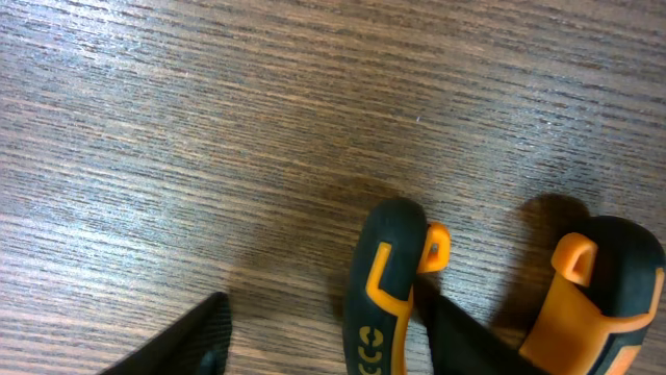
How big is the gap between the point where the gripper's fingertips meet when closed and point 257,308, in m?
0.022

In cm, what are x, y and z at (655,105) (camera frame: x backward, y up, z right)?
(-7.8, 1.9, 7.5)

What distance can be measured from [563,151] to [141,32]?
0.103 m

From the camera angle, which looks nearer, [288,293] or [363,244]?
[363,244]

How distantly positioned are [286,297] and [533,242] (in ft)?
0.229

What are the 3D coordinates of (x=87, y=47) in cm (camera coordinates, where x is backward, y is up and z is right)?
(-7.7, 3.2, -5.6)

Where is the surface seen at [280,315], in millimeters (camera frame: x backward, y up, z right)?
(-100, -38, -15)

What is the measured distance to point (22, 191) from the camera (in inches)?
3.52

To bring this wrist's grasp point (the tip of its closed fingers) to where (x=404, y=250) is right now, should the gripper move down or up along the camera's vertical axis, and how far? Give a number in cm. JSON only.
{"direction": "up", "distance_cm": 2.2}

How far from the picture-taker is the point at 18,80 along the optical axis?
80 mm

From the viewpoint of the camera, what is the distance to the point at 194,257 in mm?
95

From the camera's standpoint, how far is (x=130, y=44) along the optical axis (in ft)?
0.251

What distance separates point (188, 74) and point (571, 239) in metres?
0.096

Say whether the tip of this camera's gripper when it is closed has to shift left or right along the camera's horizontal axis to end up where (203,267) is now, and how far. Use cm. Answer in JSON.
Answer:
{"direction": "left", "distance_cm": 3.6}

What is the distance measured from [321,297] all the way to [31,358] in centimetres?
9.9

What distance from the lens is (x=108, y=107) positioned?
0.082m

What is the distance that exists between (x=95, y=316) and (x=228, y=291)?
4.4 centimetres

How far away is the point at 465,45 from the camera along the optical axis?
0.074 meters

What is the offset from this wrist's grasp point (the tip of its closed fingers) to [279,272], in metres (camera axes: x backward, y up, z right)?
(-0.001, 0.011, -0.014)

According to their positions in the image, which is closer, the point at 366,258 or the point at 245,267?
the point at 366,258

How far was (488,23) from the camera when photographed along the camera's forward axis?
0.239 ft

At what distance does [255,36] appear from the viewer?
7.5 cm

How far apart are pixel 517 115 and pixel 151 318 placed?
117 millimetres

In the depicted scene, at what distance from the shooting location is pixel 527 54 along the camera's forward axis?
0.245ft
